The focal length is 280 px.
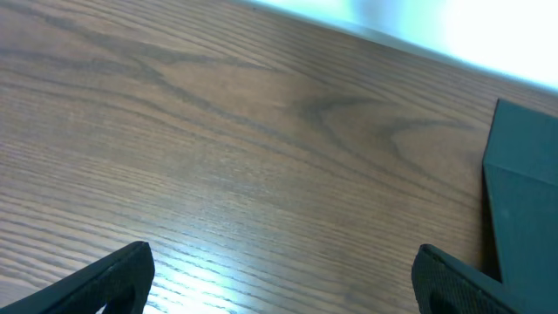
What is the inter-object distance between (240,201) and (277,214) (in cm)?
4.2

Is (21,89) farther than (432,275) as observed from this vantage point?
Yes

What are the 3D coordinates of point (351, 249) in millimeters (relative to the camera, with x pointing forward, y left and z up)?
(304, -76, -99)

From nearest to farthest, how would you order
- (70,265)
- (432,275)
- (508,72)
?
(432,275) < (70,265) < (508,72)

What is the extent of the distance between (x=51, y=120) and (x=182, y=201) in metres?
0.165

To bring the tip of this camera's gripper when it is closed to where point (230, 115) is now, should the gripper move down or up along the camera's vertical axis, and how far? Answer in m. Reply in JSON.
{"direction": "up", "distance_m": 0.080}

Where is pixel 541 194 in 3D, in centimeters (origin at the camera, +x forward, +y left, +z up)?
(30.9, -28.8, -4.1)

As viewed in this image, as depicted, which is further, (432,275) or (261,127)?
(261,127)

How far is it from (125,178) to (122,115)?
68 millimetres

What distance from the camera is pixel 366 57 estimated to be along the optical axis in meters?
0.323

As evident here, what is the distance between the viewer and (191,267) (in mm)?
294

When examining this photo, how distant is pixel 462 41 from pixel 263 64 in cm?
23.6

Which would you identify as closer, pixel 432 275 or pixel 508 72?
pixel 432 275

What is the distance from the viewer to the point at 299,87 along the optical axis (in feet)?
1.038

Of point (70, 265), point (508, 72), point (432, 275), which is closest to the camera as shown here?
point (432, 275)

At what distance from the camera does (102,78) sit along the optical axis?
0.306m

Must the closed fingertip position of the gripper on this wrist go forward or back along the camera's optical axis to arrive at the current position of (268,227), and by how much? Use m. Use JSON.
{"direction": "forward", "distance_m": 0.207}

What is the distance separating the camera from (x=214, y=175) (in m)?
0.303

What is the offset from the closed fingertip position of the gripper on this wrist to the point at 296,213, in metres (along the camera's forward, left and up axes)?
(0.209, -0.017, -0.026)

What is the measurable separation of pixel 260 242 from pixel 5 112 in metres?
0.303

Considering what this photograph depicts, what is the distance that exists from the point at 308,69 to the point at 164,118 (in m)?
0.167

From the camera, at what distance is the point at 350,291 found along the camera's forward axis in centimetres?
30.0

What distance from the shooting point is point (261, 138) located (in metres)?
0.309

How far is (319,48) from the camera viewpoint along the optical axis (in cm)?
32.1

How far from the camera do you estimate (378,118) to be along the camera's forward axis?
318 millimetres

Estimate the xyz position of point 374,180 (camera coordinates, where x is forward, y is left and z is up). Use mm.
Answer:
(312, -103, -25)

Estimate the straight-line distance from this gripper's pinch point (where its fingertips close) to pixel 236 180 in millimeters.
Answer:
214
